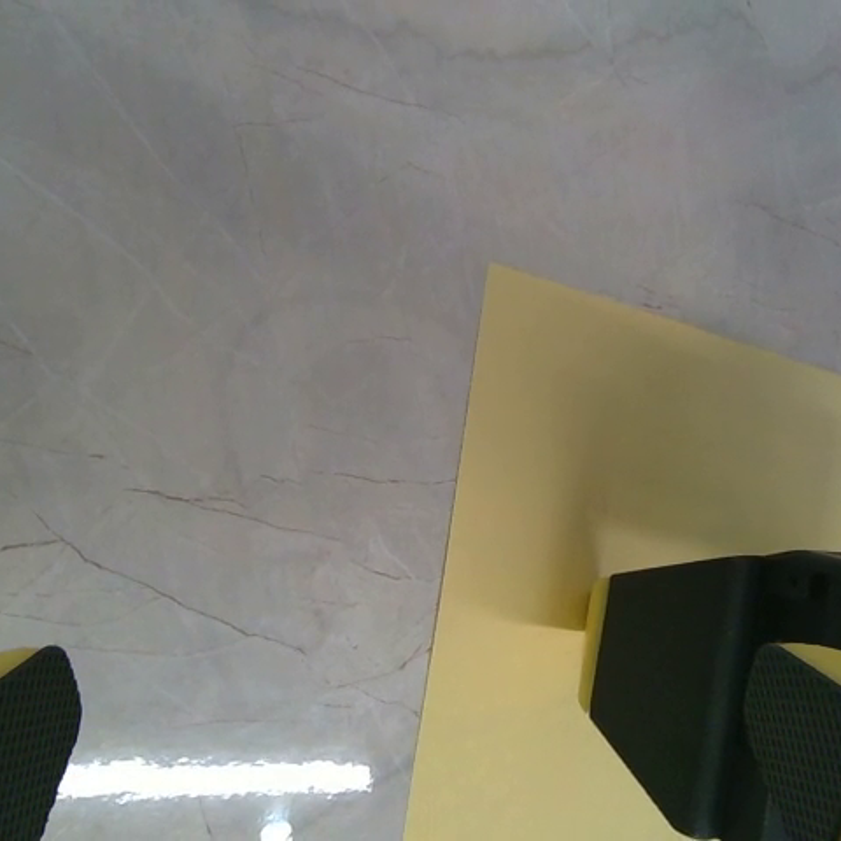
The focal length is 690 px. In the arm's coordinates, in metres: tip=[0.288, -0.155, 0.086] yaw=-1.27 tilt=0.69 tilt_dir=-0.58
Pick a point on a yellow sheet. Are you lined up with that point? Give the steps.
Yellow sheet: at (636, 438)
Spot straight below the gripper: (239, 574)
Gap right in the picture ≈ 0.124 m
Gap up in the picture ≈ 0.025 m
Picture right, in the arm's axes = (cos(yaw), sin(yaw)) = (cos(-1.27), sin(-1.27)) = (0.296, -0.955)
Picture up, in the arm's axes = (-sin(yaw), cos(yaw)) = (0.955, 0.296)
Move = gap right × picture right + gap up × picture up = 0.124 × (0.296, -0.955) + 0.025 × (0.955, 0.296) = (0.061, -0.111) m
New position = tip + move = (0.288, -0.155) + (0.061, -0.111) = (0.349, -0.266) m
Distance to move = √(0.061² + (-0.111)²) = 0.127 m
Lined up (within 0.02 m)? 0.127 ≥ 0.02, so no
